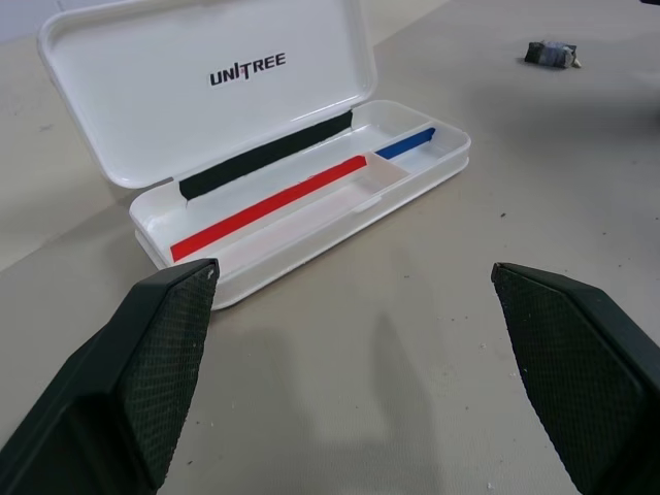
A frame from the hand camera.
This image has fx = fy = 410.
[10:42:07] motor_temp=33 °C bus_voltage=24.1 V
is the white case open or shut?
it's open
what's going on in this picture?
a robot gripper's two dark fingers are over a pale grey tabletop with an open white unitree case and a small dark object farther back.
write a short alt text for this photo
a white plastic case with coloured strips inside sits on a grey surface between two black gripper fingers.
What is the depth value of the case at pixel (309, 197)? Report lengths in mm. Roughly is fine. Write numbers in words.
two hundred forty-seven millimetres
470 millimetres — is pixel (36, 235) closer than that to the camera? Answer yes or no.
yes
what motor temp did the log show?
33 °c
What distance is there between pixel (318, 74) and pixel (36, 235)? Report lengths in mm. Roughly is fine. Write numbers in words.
two hundred ten millimetres
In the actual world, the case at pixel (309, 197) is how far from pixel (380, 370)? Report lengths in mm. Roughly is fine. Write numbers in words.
one hundred sixteen millimetres
